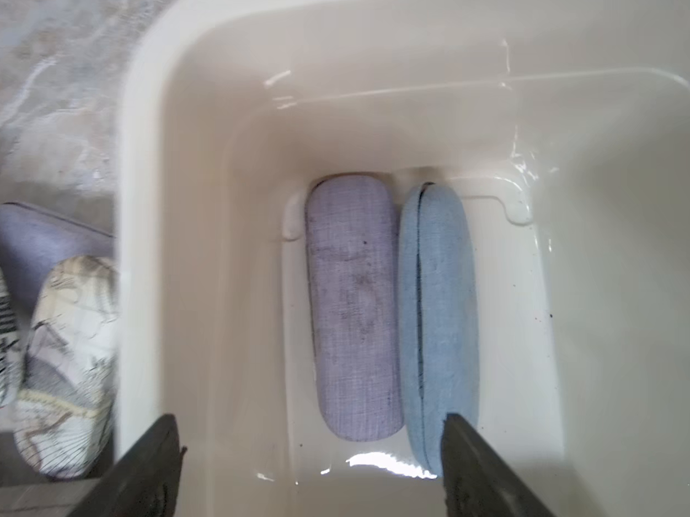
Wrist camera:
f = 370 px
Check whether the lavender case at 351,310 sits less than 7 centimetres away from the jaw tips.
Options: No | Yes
No
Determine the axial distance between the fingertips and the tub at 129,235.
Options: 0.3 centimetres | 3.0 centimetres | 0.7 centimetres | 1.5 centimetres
3.0 centimetres
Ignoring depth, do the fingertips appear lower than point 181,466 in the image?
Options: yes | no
no
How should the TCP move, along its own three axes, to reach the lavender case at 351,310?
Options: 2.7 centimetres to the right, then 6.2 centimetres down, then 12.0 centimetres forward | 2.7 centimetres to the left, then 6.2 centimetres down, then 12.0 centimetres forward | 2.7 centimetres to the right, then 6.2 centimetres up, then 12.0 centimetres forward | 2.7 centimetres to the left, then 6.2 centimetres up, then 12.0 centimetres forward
2.7 centimetres to the right, then 6.2 centimetres down, then 12.0 centimetres forward
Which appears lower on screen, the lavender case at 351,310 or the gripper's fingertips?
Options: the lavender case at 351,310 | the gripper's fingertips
the gripper's fingertips
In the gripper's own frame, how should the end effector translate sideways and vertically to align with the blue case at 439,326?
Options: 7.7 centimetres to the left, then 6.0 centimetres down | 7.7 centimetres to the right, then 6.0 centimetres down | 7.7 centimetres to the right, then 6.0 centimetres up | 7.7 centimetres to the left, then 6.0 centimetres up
7.7 centimetres to the right, then 6.0 centimetres down
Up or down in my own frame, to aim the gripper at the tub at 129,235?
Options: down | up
up
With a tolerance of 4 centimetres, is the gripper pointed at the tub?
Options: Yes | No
No
